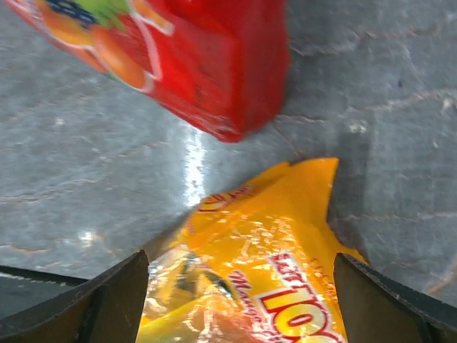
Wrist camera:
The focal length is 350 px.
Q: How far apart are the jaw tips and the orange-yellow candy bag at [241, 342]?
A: 64 mm
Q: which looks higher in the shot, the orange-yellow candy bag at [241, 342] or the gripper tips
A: the gripper tips
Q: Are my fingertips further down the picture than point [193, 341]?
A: no
